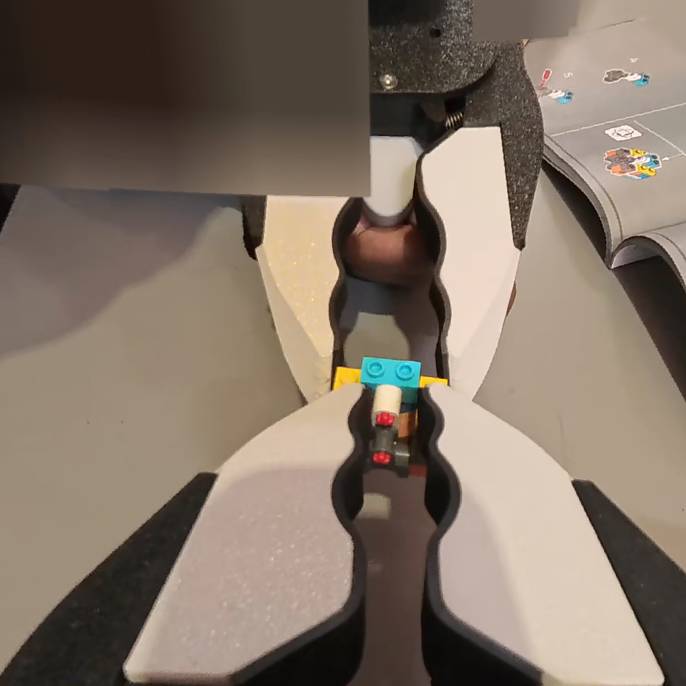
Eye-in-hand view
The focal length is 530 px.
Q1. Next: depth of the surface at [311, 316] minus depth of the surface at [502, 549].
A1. Roughly 8.5 cm.

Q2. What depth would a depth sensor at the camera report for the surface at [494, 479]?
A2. Roughly 9.1 cm.

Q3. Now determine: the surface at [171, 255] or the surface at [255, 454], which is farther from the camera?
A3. The surface at [171, 255].

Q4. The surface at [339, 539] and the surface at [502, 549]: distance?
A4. Roughly 2.5 cm.

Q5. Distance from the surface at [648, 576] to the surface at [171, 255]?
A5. Roughly 28.1 cm.

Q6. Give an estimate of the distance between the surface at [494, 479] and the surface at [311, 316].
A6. Roughly 8.4 cm.

